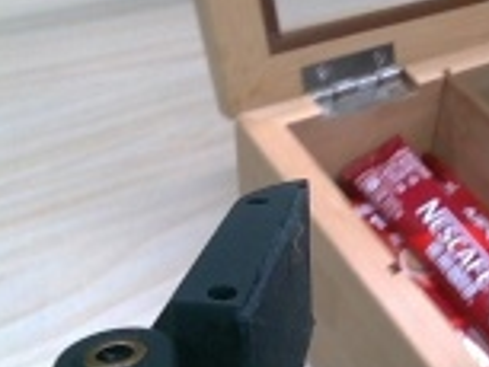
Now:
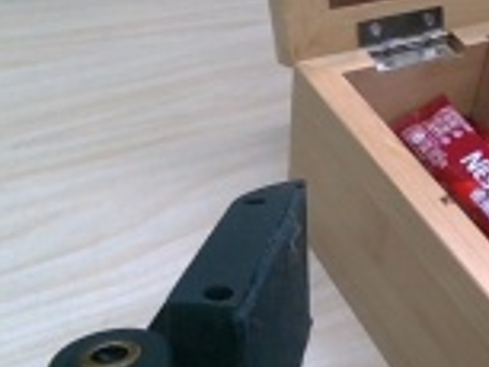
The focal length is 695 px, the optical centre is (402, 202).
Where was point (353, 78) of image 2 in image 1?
[298, 129]
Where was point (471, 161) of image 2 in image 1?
[427, 211]
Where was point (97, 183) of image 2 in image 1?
[42, 241]
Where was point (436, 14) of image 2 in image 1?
[386, 51]
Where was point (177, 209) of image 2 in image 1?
[127, 265]
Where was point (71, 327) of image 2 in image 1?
out of view
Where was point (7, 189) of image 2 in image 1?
out of view
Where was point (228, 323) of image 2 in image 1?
on the gripper
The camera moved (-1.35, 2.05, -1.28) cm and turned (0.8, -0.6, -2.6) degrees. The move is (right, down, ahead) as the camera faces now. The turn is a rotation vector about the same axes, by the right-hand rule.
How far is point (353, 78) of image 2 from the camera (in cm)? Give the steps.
Match in image 1: (298, 129)
Lens distortion: small
Corrected for the turn = (298, 129) rotated by (-0.8, 0.6, 2.6) degrees = (309, 134)
Disparity in y = 134 - 78 = 56 px
Pixels from centre = 134 - 202 = -68 px
Depth = (focal length * move down - pixels from centre * move ahead) / disparity = (695 * 2.05 - (-68) * (-1.28)) / 56 = (1424.75 - 87.04) / 56 = 1337.71 / 56 = 23.9 cm
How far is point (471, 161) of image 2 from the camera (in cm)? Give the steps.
Match in image 1: (427, 211)
Lens distortion: small
Corrected for the turn = (427, 211) rotated by (-0.8, 0.6, 2.6) degrees = (434, 222)
Disparity in y = 222 - 161 = 61 px
Pixels from centre = 222 - 202 = 20 px
Depth = (focal length * move down - pixels from centre * move ahead) / disparity = (695 * 2.05 - 20 * (-1.28)) / 61 = (1424.75 - (-25.6)) / 61 = 1450.35 / 61 = 23.8 cm
